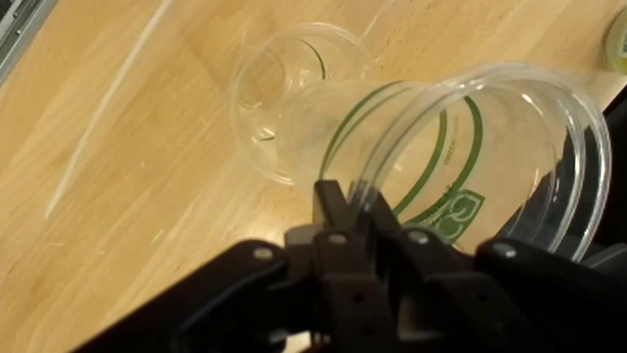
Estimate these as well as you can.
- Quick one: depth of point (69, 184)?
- 36.2 centimeters
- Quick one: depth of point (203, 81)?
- 37.7 centimeters
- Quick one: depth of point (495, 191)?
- 21.3 centimeters
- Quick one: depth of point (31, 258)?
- 36.8 centimeters
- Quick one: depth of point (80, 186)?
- 36.6 centimeters
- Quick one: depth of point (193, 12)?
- 36.1 centimeters
